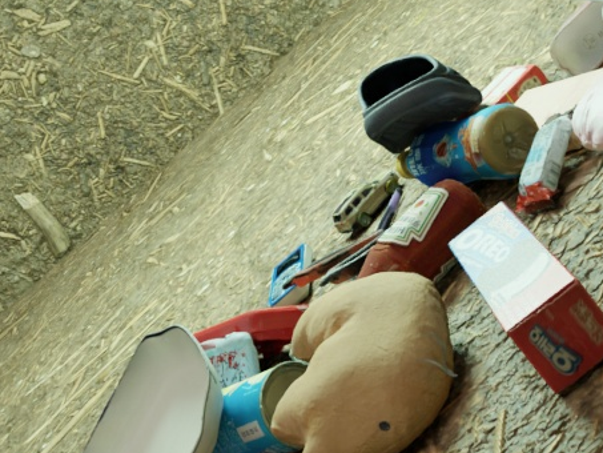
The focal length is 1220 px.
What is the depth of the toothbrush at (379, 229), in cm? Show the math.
Edge pixels: (403, 185), (355, 276)
Real size across the line of sight ≈ 10.5 cm
Size in the image = √((403 - 355)² + (276 - 185)²) = 103 px
Distance = focal length · real size / size in the image = 1220 · 10.5 / 103 = 124.4 cm
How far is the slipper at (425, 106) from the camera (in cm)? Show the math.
Edge pixels: (365, 132), (466, 78)
Real size across the line of sight ≈ 11.2 cm
Size in the image = √((466 - 365)² + (132 - 78)²) = 115 px
Distance = focal length · real size / size in the image = 1220 · 11.2 / 115 = 118.8 cm
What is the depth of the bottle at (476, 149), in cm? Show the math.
Edge pixels: (400, 155), (531, 144)
Real size across the line of sight ≈ 12.3 cm
Size in the image = √((531 - 400)² + (155 - 144)²) = 131 px
Distance = focal length · real size / size in the image = 1220 · 12.3 / 131 = 114.5 cm
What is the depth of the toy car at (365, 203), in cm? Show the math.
Edge pixels: (336, 231), (397, 173)
Real size across the line of sight ≈ 9.2 cm
Size in the image = √((397 - 336)² + (231 - 173)²) = 84 px
Distance = focal length · real size / size in the image = 1220 · 9.2 / 84 = 133.6 cm
